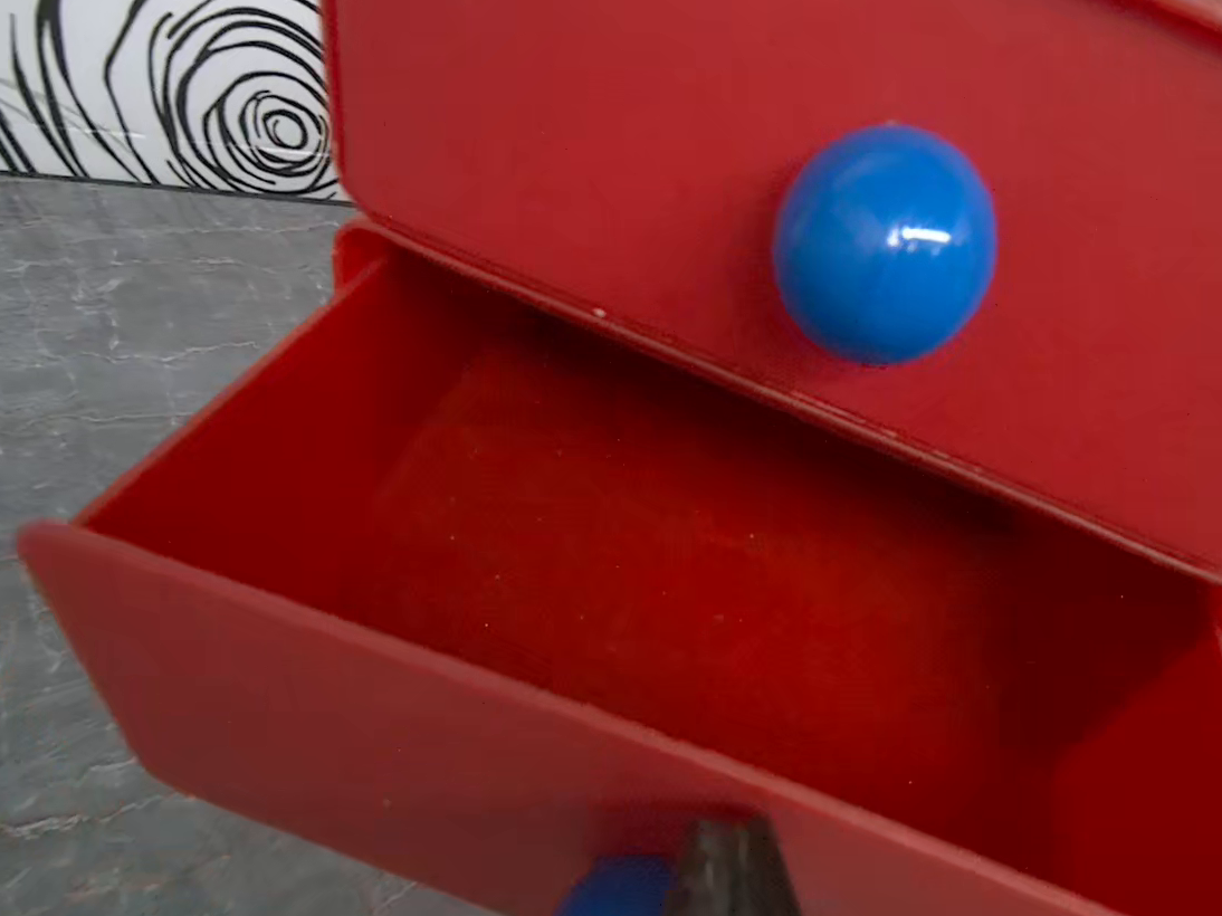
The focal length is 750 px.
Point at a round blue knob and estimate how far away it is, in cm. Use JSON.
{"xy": [884, 223], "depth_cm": 9.1}
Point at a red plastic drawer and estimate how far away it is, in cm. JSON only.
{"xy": [489, 604], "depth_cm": 16.2}
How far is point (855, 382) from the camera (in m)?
0.123
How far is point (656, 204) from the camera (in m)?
0.115
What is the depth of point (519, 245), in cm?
12.3
